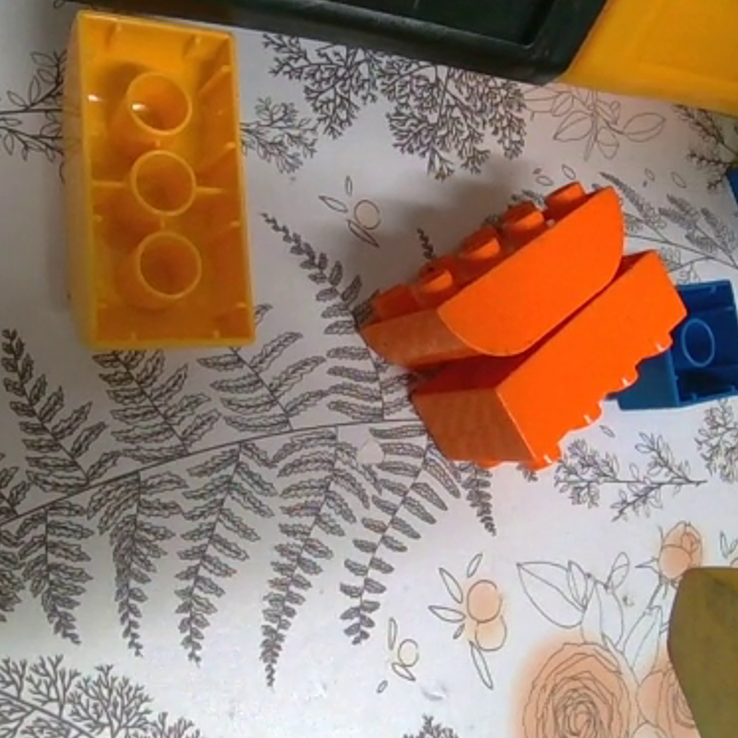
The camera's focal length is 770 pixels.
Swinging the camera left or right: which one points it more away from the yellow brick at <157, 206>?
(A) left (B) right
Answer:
B
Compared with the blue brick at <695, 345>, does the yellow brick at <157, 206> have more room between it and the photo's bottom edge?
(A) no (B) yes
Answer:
B
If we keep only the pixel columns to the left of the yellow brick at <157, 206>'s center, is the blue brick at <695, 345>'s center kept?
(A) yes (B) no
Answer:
B
